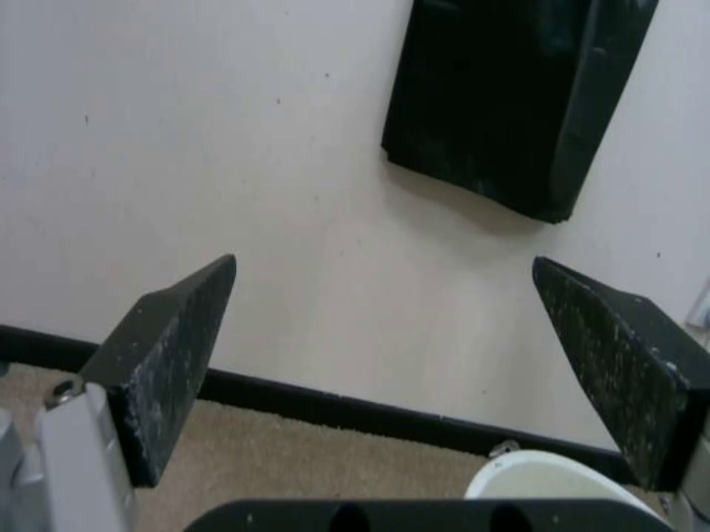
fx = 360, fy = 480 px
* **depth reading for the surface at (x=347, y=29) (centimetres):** 45
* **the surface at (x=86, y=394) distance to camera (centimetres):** 7
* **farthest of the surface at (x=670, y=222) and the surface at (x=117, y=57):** surface at (x=670, y=222)
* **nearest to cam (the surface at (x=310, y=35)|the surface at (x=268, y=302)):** surface at (x=310, y=35)
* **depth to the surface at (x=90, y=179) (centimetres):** 52
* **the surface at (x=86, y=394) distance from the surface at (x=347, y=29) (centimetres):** 46
